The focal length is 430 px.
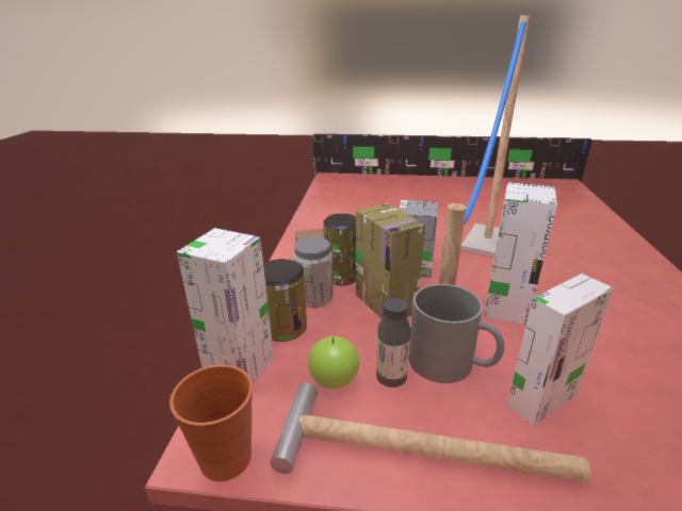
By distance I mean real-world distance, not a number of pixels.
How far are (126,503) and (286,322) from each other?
3.098ft

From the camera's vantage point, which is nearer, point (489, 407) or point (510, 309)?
point (489, 407)

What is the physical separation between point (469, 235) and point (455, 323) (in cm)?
45.6

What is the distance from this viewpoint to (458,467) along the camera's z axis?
474mm

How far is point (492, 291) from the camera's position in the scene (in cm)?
68.8

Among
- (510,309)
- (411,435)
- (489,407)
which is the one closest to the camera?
(411,435)

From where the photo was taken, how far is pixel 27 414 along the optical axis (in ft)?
4.788

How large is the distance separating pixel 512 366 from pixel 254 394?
1.185 feet

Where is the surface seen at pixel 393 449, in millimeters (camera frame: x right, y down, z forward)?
(59, 217, 481)

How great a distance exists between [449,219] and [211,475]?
43.5 centimetres

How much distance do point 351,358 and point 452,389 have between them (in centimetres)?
14.5

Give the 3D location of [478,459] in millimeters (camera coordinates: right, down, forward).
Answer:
(148, 219, 463)

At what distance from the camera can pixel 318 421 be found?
50.1 centimetres

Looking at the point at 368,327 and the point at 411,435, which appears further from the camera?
the point at 368,327

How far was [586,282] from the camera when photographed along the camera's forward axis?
0.495m

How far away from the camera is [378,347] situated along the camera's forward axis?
564mm

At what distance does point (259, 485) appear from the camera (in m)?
0.458

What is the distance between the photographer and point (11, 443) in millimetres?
1359

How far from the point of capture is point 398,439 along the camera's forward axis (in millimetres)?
480

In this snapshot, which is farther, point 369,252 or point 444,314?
point 369,252

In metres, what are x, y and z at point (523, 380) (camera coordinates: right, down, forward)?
(0.218, 0.149, 0.514)

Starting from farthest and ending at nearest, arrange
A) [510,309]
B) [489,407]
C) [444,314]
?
[510,309] → [444,314] → [489,407]

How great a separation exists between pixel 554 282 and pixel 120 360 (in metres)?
1.583
